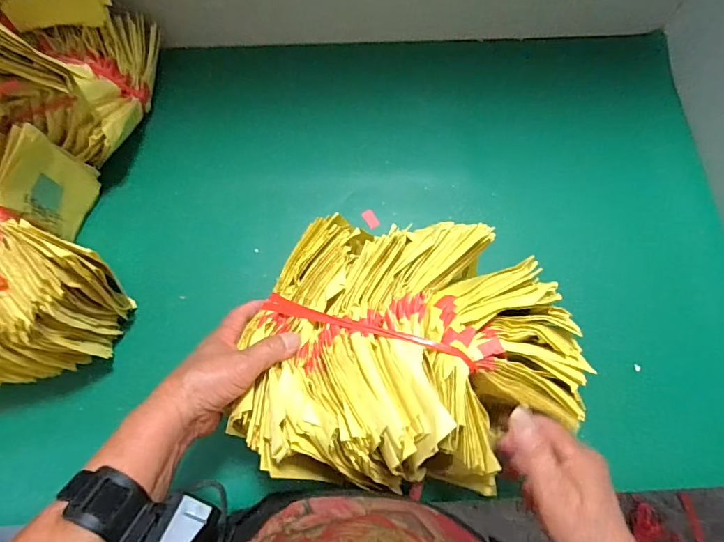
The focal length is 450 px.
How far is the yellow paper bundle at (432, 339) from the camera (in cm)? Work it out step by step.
Edge pixels: (239, 346), (579, 346)
Physical span ≈ 29.4 cm
Span in pixels = 579 − 239 = 340 px
Distance from the camera = focal length × physical span / span in pixels = 450 × 29.4 / 340 = 38.9 cm
